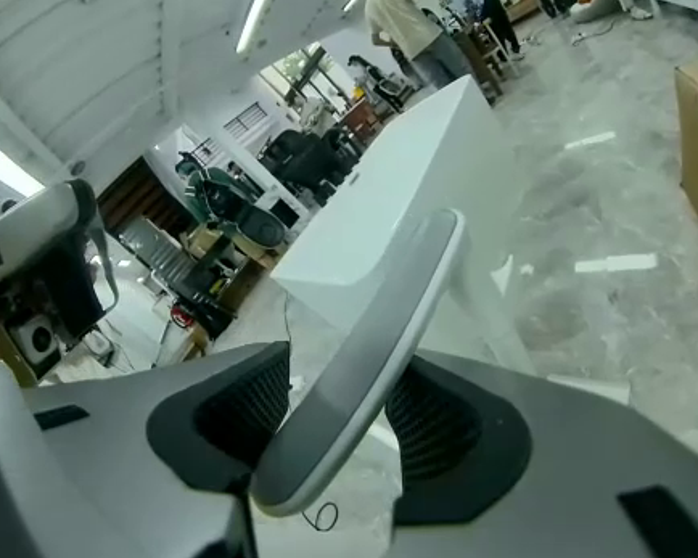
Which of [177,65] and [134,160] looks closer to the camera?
[177,65]

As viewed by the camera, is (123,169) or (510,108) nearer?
(510,108)

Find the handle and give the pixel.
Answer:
[367,348]

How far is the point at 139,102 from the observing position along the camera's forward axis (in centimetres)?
192.8

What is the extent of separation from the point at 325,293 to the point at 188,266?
324.4cm

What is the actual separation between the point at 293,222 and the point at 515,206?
305.0 cm

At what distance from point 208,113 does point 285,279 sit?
3.70m

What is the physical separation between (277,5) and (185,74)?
69.45 inches

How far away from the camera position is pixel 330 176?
5.715 ft

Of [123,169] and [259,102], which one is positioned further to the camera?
[259,102]

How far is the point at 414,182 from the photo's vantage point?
2.348 ft

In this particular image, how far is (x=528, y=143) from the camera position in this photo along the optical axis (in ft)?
3.90

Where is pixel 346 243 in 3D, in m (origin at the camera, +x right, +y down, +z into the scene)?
(-0.008, -0.116, 0.802)

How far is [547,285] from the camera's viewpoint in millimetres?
778

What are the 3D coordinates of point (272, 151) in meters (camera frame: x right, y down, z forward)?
(-0.561, -0.914, 1.564)

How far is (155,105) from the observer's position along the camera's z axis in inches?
88.14

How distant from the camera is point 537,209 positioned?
37.62 inches

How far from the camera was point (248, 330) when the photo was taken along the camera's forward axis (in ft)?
8.41
